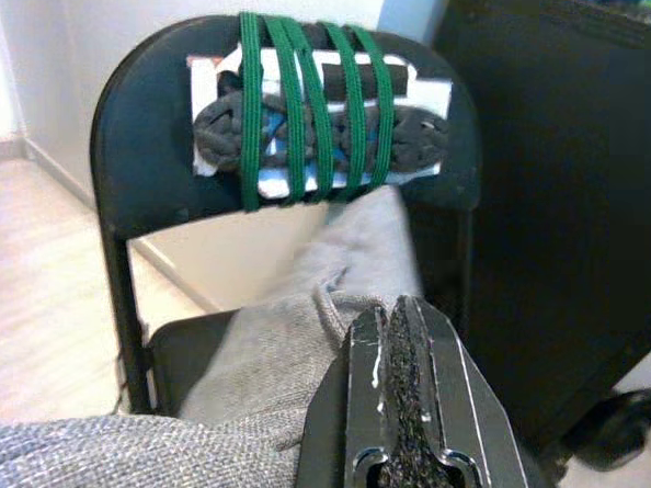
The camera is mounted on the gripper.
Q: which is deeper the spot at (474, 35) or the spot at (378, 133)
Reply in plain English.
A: Between the spot at (474, 35) and the spot at (378, 133), the one lying at greater depth is the spot at (474, 35).
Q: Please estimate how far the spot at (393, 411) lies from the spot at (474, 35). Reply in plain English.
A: Going straight from the spot at (393, 411) to the spot at (474, 35) covers 59.7 centimetres.
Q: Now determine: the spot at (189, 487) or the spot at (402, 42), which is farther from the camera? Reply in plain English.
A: In terms of distance to the camera, between the spot at (189, 487) and the spot at (402, 42) the larger belongs to the spot at (402, 42).
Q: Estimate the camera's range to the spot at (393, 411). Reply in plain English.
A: From where the picture was taken, the spot at (393, 411) is about 7.3 centimetres away.
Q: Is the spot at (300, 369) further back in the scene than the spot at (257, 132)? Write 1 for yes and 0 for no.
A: 0
